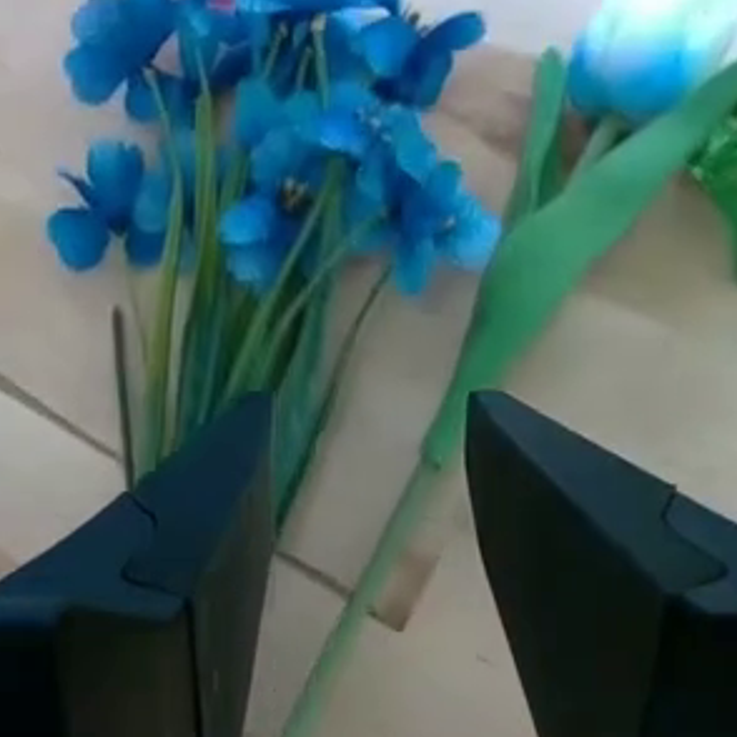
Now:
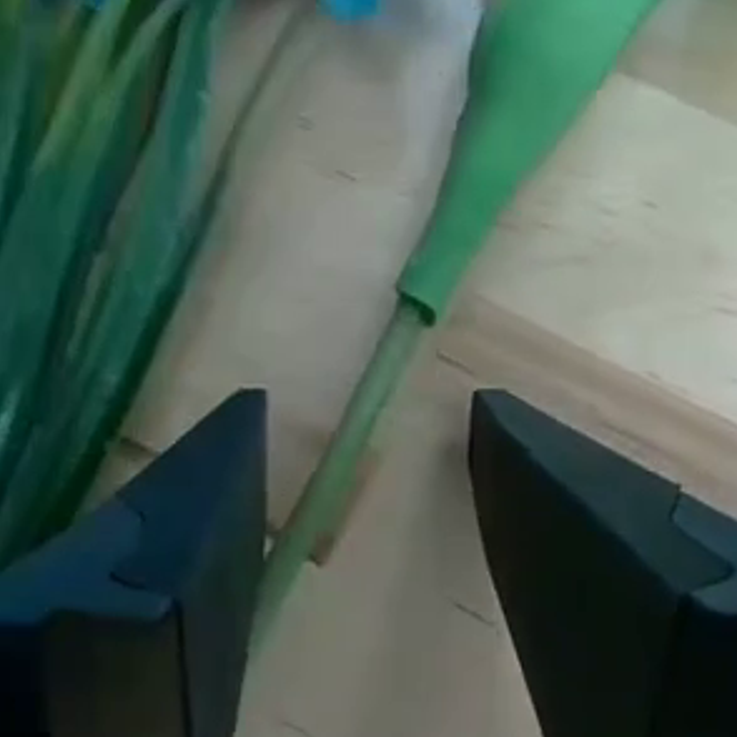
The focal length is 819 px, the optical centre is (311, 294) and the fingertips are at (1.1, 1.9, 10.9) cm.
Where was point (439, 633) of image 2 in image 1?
[470, 681]
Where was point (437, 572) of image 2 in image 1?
[476, 639]
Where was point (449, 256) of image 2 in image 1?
[451, 425]
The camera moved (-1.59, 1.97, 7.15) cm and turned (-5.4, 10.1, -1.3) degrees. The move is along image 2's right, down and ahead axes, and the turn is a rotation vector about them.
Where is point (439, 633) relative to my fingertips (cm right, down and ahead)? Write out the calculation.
Same point in image 1: (470, 681)
Lens distortion: small
With the camera's turn undone = (470, 681) rotated by (5.4, -10.1, 1.3) degrees = (313, 586)
Parallax in x = 313 - 439 = -126 px
Pixels from centre = 313 - 311 = 2 px
Depth = (focal length · move right - pixels from centre · move ahead) / parallax = (819 · (-1.59) - 2 · 7.15) / (-126) = (-1302.21 - 14.3) / (-126) = -1316.51 / (-126) = 10.4 cm
Right of the camera = (x - centre x) · depth / focal length = (439 - 311) · 10.4 / 819 = 1.6 cm
Down from the camera = (y - centre y) · depth / focal length = (633 - 294) · 10.4 / 819 = 4.3 cm
Offset = (right, down, depth) - fingertips = (1.6, 4.3, 10.4) - (1.1, 1.9, 10.9) = (0.5, 2.4, -0.5) cm
Between the fingers? no
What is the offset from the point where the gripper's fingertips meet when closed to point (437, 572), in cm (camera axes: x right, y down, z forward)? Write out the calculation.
Same point in image 1: (476, 639)
Lens distortion: small
With the camera's turn undone = (476, 639) rotated by (5.4, -10.1, 1.3) degrees = (320, 548)
Parallax in x = 320 - 437 = -117 px
Pixels from centre = 320 - 311 = 9 px
Depth = (focal length · move right - pixels from centre · move ahead) / parallax = (819 · (-1.59) - 9 · 7.15) / (-117) = (-1302.21 - 64.35) / (-117) = -1366.56 / (-117) = 11.7 cm
Right of the camera = (x - centre x) · depth / focal length = (437 - 311) · 11.7 / 819 = 1.8 cm
Down from the camera = (y - centre y) · depth / focal length = (572 - 294) · 11.7 / 819 = 4.0 cm
Offset = (right, down, depth) - fingertips = (1.8, 4.0, 11.7) - (1.1, 1.9, 10.9) = (0.7, 2.1, 0.8) cm
Between the fingers? no
